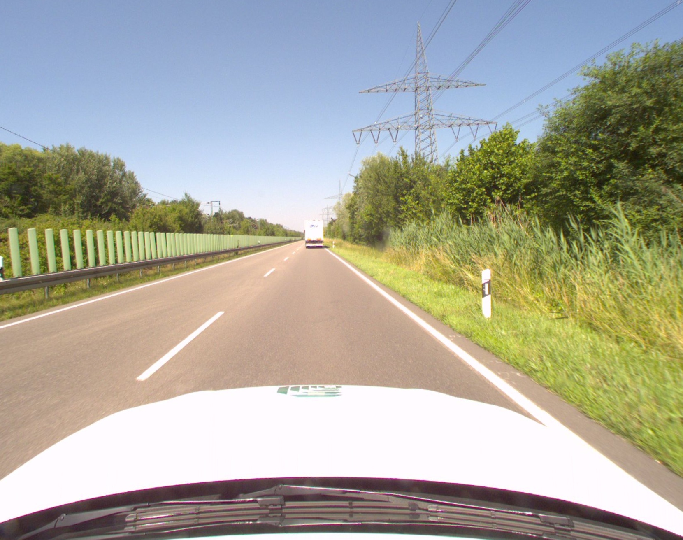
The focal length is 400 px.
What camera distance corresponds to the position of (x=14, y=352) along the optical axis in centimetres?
531

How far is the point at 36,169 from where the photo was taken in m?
53.2

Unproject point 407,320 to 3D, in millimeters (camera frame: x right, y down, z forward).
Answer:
(1122, 855, 7366)

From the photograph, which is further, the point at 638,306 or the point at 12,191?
the point at 12,191

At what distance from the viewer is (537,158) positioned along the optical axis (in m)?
12.5

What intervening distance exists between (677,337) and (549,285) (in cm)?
322

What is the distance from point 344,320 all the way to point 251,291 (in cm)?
475

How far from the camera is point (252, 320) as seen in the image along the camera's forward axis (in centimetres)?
742

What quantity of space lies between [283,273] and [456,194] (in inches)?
351

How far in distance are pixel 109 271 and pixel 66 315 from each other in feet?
17.2

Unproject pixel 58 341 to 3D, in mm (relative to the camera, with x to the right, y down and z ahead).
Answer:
(-4390, 1090, 5870)

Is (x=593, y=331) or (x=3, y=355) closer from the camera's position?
(x=3, y=355)

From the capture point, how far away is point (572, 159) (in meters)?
10.2

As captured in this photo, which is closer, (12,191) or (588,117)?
(588,117)

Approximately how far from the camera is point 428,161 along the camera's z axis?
28.6m

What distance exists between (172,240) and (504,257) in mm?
16483

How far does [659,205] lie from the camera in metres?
8.99

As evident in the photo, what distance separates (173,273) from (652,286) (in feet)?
54.7

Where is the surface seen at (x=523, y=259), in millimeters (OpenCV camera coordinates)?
(3943, -271, 9252)

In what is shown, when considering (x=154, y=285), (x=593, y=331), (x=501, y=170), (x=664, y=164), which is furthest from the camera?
(x=501, y=170)

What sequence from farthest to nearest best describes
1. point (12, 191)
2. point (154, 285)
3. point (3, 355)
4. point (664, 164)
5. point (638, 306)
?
point (12, 191)
point (154, 285)
point (664, 164)
point (638, 306)
point (3, 355)

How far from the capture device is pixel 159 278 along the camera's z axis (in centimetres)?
1609

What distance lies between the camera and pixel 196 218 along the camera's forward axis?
1300 inches
